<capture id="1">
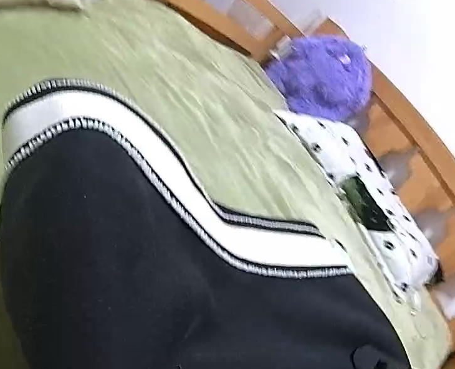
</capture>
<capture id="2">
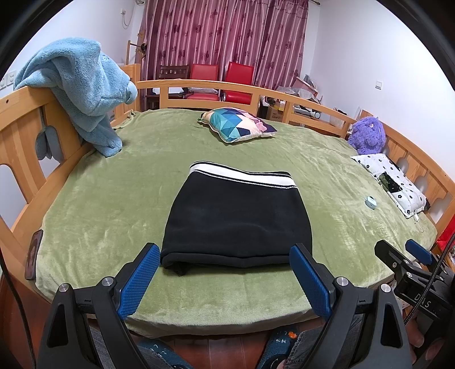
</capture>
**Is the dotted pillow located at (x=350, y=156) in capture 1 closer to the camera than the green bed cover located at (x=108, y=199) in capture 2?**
No.

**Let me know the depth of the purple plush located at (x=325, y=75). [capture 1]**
4.4 feet.

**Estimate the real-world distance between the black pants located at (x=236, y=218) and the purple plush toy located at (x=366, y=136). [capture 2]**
4.8 feet.

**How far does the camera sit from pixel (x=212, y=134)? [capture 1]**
2.1 feet.

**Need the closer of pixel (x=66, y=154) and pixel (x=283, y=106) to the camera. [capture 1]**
Pixel (x=66, y=154).

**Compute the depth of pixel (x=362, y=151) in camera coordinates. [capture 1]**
4.4 feet.

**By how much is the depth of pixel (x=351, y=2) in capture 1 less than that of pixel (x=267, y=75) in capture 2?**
1.7 feet.

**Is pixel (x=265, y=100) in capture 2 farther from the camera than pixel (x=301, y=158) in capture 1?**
Yes.

